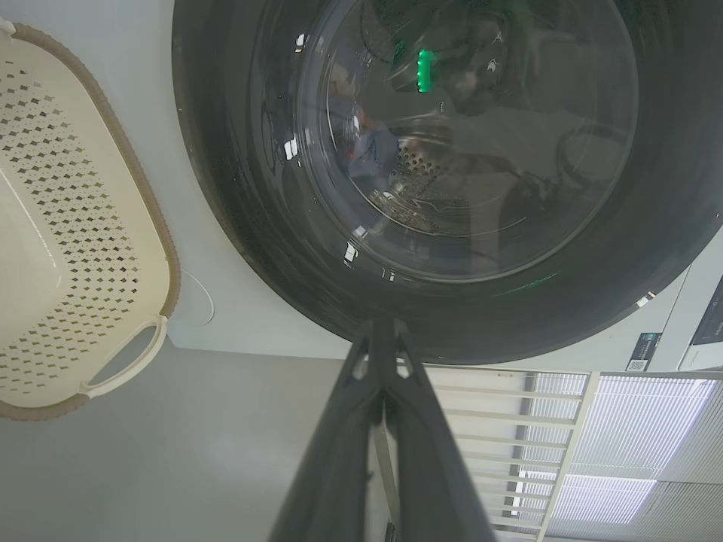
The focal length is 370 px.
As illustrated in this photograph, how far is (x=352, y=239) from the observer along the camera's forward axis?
1.244 ft

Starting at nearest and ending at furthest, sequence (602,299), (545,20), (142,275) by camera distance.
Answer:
(545,20)
(602,299)
(142,275)

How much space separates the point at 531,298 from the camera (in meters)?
0.35

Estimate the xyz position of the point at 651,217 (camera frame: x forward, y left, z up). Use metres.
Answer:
(0.277, -0.240, 0.044)

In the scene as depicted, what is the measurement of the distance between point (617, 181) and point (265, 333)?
440 mm

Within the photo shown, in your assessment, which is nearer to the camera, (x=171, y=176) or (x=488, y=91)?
(x=488, y=91)

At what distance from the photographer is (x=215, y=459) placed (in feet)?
2.24

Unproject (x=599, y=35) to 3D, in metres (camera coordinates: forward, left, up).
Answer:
(0.248, -0.178, 0.177)

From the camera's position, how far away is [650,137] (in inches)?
10.16

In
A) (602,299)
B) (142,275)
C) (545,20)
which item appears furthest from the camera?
(142,275)

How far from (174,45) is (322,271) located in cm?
22.6

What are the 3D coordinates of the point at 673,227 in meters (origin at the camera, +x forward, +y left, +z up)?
(0.270, -0.254, 0.035)

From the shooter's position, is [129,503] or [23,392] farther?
[129,503]

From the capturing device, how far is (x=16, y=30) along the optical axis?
0.883 ft

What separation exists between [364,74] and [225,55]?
113 mm

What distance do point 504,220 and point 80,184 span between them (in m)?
0.43

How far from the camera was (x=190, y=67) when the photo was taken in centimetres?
29.4

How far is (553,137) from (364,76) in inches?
6.86

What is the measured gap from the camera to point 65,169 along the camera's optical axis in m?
0.38

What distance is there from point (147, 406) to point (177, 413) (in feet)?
0.21

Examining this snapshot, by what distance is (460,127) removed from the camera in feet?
1.07

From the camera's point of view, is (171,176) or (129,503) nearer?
(171,176)

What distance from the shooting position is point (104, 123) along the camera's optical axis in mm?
349
